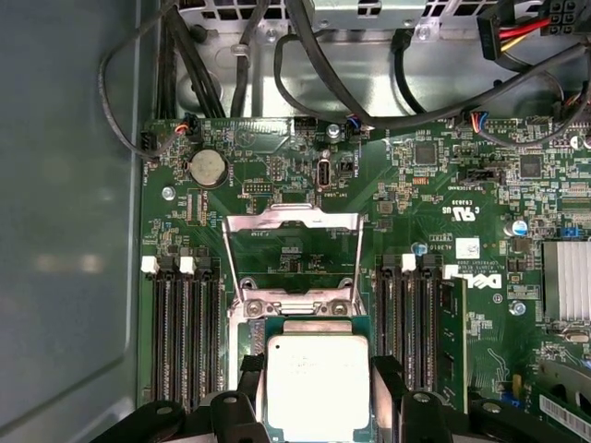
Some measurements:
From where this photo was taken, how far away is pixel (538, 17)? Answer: 6.1 in
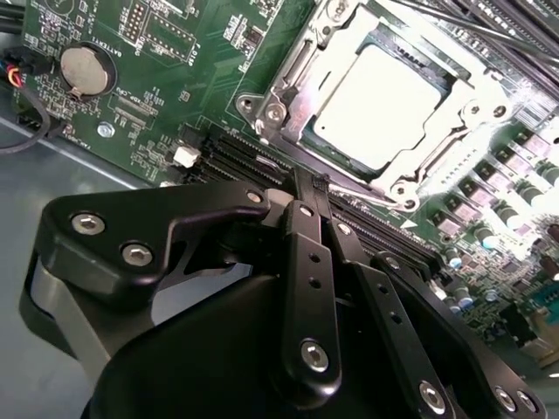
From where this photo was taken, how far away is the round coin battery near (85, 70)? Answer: 5.7 in
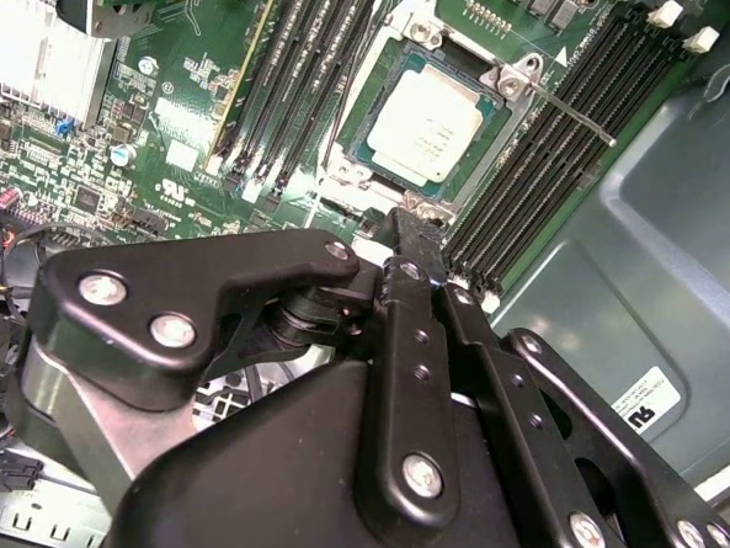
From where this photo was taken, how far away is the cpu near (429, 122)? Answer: 8.6 in
